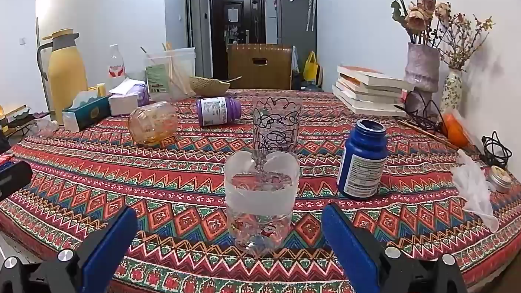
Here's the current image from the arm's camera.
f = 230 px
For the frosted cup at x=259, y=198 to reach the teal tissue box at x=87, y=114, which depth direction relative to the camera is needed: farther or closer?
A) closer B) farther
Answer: B
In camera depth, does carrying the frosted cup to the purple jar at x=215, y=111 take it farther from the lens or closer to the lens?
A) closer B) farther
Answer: B
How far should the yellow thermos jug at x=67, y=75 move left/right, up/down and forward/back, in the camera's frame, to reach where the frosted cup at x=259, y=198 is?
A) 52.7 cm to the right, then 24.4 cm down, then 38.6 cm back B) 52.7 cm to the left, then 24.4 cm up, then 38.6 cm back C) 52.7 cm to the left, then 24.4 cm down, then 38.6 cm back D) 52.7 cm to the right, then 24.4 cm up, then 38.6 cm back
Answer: A
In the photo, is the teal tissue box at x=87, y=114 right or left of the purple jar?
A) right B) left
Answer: B
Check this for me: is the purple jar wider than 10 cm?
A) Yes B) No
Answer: B
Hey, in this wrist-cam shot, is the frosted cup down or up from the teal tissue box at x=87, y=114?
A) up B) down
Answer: B
